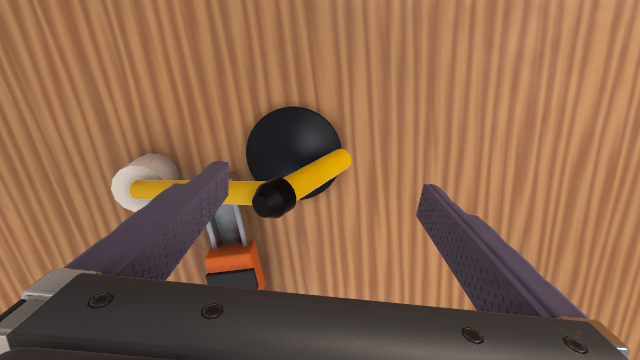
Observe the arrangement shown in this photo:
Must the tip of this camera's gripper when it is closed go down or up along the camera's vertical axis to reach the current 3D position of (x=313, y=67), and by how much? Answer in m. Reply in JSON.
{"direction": "up", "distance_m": 0.136}

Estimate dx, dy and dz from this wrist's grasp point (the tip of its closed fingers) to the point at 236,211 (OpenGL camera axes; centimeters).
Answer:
(-10.7, -3.3, -17.7)

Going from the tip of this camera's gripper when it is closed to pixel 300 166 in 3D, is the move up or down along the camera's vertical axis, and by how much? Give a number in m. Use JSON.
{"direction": "up", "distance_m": 0.022}

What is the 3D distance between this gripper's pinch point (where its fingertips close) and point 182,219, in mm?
97

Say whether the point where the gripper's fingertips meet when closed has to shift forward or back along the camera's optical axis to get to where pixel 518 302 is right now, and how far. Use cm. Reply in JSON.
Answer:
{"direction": "back", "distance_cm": 10.3}

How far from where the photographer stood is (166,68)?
35.7 centimetres

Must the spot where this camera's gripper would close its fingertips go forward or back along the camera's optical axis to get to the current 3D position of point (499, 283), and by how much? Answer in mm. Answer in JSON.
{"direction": "back", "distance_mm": 91}

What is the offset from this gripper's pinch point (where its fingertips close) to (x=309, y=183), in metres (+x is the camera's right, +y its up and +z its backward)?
(-0.013, 0.003, -0.072)

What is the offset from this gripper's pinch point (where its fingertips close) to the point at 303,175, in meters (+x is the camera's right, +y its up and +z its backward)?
(-0.018, 0.010, -0.071)

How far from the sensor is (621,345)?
0.280 ft

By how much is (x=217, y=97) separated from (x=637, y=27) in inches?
18.74

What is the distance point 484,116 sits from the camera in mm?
374

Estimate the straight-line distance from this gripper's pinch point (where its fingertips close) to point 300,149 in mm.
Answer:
158

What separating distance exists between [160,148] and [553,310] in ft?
1.339

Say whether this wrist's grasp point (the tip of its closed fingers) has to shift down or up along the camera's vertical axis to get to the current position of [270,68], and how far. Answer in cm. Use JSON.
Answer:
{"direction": "up", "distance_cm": 13.5}

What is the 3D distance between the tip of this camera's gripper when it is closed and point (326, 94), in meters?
0.191

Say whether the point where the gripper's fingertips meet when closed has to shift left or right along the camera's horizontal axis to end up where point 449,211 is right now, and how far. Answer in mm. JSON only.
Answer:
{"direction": "right", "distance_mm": 66}

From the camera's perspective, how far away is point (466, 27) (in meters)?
0.341

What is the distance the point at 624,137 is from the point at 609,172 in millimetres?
46

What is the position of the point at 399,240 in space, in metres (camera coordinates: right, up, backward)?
(0.111, -0.084, -0.432)
